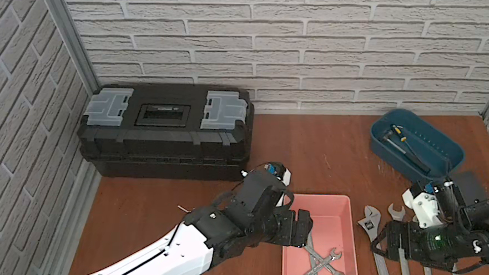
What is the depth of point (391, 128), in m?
1.182
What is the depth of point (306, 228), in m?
0.730
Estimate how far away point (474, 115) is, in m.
1.248
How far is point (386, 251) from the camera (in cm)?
68.0
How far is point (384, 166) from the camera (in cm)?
110.7
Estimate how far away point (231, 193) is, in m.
0.634
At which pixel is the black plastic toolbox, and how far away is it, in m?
(210, 131), 0.930 m
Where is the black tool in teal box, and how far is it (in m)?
(394, 134), 1.170 m
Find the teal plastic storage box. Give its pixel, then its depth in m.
(428, 157), 1.142 m
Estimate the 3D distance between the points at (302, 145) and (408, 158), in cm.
29.9
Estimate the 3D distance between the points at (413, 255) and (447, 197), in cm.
11.6
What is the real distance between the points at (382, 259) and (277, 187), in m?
0.433
